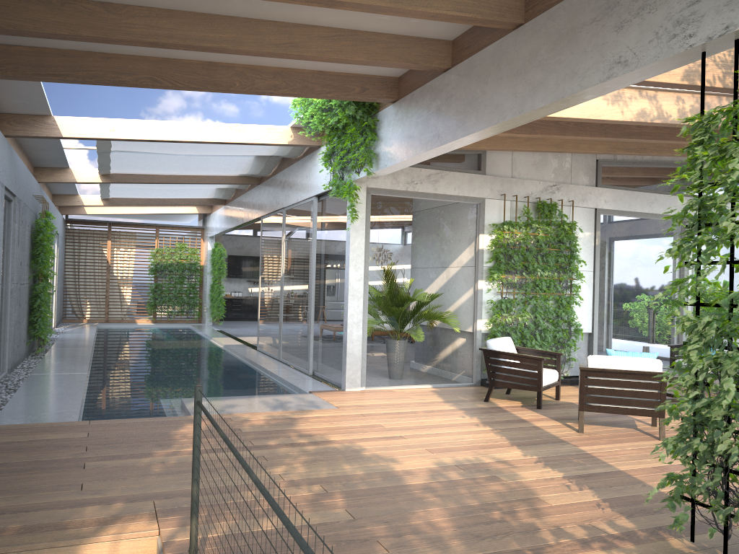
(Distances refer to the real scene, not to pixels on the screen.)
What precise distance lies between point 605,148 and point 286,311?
572cm

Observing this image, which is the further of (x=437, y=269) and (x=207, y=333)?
(x=207, y=333)

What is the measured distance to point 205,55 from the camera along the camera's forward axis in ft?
20.1

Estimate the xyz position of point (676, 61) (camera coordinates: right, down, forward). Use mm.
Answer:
(1759, -1234, 3667)

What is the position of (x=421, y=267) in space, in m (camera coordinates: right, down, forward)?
(0.71, -0.12, 8.71)

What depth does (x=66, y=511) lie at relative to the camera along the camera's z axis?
12.3 ft

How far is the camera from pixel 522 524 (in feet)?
12.3

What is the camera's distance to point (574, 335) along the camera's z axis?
371 inches

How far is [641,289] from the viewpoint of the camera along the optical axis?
10.2 metres

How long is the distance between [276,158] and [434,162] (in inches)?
153

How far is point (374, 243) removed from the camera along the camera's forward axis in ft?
27.7

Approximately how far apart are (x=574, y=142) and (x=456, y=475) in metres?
5.91

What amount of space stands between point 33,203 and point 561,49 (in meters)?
9.61

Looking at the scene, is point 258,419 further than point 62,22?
Yes

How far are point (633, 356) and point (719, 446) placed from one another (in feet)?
10.5

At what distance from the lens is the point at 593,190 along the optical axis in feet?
32.0

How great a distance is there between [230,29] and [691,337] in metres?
4.08

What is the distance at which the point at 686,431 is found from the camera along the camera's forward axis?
3.50 m

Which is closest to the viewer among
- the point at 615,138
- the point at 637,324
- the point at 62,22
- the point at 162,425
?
the point at 62,22

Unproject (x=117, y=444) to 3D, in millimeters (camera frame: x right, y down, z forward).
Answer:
(-2071, 1382, 5270)

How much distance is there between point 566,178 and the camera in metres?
9.62

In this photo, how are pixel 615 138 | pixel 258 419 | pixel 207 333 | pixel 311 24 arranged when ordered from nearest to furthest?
pixel 311 24 < pixel 258 419 < pixel 615 138 < pixel 207 333

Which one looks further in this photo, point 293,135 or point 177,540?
point 293,135
